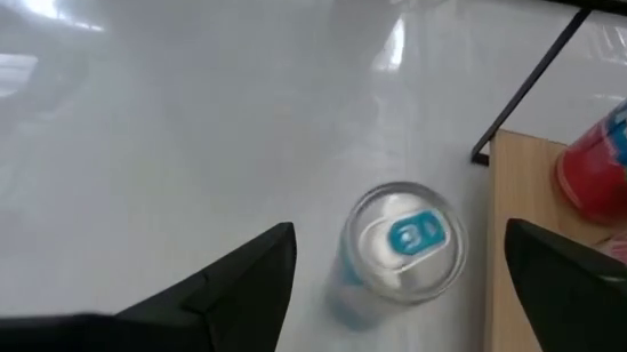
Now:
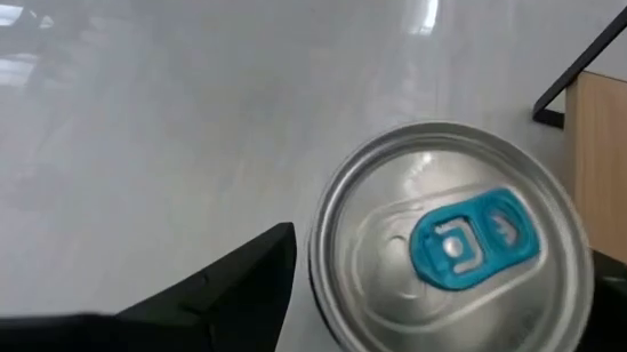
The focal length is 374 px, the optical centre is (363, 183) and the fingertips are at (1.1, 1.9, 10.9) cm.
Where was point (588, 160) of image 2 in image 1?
[502, 191]
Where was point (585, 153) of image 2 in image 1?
[500, 187]
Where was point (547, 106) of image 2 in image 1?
[480, 151]
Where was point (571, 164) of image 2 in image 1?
[492, 194]
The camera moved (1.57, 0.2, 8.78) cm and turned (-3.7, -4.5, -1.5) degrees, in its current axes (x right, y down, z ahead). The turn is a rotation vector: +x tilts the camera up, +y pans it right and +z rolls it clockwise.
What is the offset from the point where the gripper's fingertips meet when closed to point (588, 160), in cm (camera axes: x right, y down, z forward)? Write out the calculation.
Same point in image 1: (502, 191)
Lens distortion: small
With the camera's turn undone = (502, 191) rotated by (3.7, 4.5, 1.5) degrees = (537, 171)
Disparity in x = 537 − 588 = -51 px
Pixels from centre = 537 − 363 = 174 px
Depth = (focal length × move right − pixels from centre × move ahead) ÷ disparity = (374 × 1.57 − 174 × 8.78) ÷ (-51) = (587.18 − 1527.72) ÷ (-51) = -940.54 ÷ (-51) = 18.4 cm
Right of the camera ≈ 11.2 cm
Down from the camera ≈ -1.1 cm
From the fingertips = (right, down, depth) − fingertips = (11.2, -1.1, 18.4) − (1.1, 1.9, 10.9) = (10.1, -3.0, 7.5) cm
Between the fingers? no
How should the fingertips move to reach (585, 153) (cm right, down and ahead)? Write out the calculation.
Same point in image 1: (500, 187)
Lens distortion: small
With the camera's turn undone = (500, 187) rotated by (3.7, 4.5, 1.5) degrees = (535, 167)
Disparity in x = 535 − 585 = -50 px
Pixels from centre = 535 − 363 = 172 px
Depth = (focal length × move right − pixels from centre × move ahead) ÷ disparity = (374 × 1.57 − 172 × 8.78) ÷ (-50) = (587.18 − 1510.16) ÷ (-50) = -922.98 ÷ (-50) = 18.5 cm
Right of the camera = (x − centre x) × depth ÷ focal length = (585 − 363) × 18.5 ÷ 374 = 11.0 cm
Down from the camera = (y − centre y) × depth ÷ focal length = (153 − 183) × 18.5 ÷ 374 = -1.5 cm
From the fingertips = (right, down, depth) − fingertips = (11.0, -1.5, 18.5) − (1.1, 1.9, 10.9) = (9.9, -3.4, 7.6) cm
Between the fingers? no
